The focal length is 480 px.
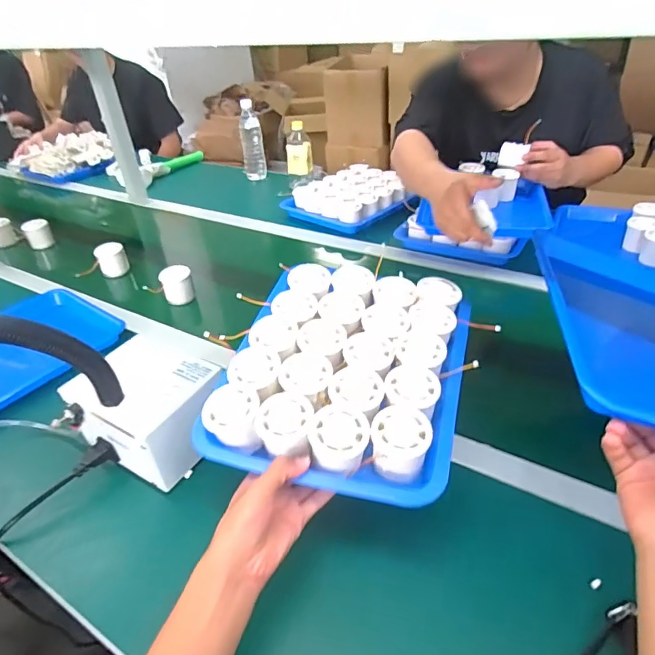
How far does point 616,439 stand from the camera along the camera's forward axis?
0.407 m

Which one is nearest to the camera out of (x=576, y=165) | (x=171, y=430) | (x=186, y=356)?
(x=171, y=430)

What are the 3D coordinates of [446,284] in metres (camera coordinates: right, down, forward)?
(0.156, -0.056, 0.634)

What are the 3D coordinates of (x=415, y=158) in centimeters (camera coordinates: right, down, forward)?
(16.2, -31.0, 88.5)

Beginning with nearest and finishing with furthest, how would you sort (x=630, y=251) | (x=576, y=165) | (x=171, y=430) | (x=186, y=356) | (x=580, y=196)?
(x=171, y=430) < (x=186, y=356) < (x=630, y=251) < (x=576, y=165) < (x=580, y=196)

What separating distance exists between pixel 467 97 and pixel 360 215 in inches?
14.70

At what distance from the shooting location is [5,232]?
1.181 metres

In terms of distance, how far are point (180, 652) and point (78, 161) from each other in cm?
161.6

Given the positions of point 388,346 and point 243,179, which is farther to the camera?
point 243,179

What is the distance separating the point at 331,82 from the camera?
2.529m

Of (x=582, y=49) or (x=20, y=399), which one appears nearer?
(x=20, y=399)

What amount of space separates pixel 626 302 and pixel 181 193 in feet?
4.105

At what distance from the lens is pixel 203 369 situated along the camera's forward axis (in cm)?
59.7

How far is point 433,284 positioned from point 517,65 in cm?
75.3

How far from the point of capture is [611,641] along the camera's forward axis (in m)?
0.421

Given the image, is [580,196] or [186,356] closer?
[186,356]

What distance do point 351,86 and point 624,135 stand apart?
1619 mm

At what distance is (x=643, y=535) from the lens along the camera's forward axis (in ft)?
1.190

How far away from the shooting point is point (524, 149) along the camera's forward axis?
105.4 centimetres

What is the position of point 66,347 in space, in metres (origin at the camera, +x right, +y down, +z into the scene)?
(-0.275, 0.021, 0.511)

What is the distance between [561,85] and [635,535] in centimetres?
103.8

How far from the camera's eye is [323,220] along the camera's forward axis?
115.8 centimetres

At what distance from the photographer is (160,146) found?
6.366 ft
